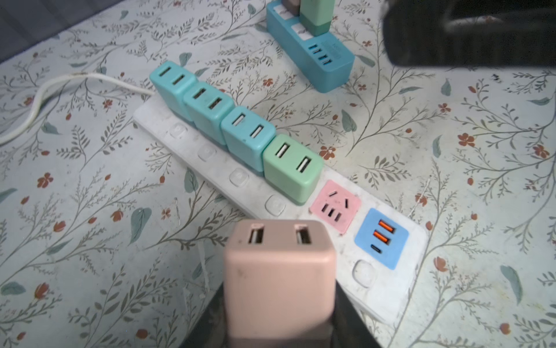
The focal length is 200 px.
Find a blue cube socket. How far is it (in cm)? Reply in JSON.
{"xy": [381, 238], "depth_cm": 15.8}
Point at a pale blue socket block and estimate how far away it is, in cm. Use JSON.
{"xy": [250, 132], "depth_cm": 14.6}
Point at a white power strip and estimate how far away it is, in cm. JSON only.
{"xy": [375, 286], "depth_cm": 14.4}
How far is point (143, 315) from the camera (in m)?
0.165
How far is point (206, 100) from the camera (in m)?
0.157
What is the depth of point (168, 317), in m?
0.164
